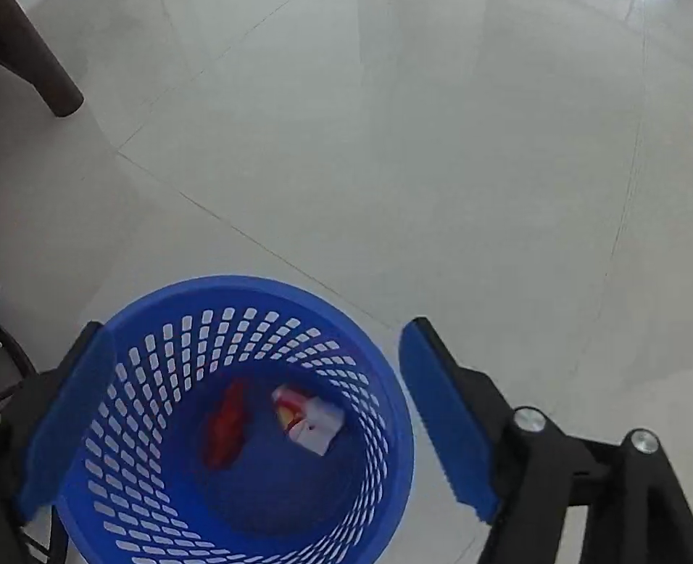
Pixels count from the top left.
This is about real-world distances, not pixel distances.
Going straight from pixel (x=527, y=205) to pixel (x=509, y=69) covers 31.6 cm.
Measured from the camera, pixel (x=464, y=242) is 61.3 cm away.
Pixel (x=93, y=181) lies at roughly 65.4 cm from the camera.
